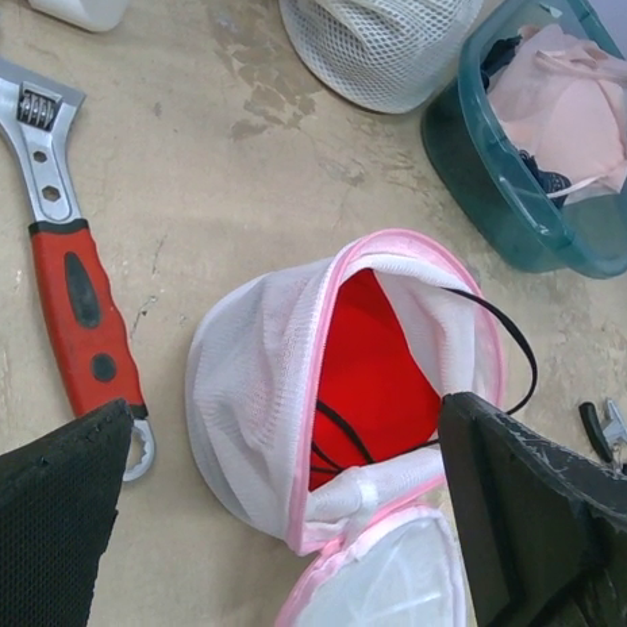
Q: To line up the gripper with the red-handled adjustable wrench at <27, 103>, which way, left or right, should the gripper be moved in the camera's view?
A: left
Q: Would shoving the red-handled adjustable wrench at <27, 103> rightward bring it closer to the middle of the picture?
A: yes
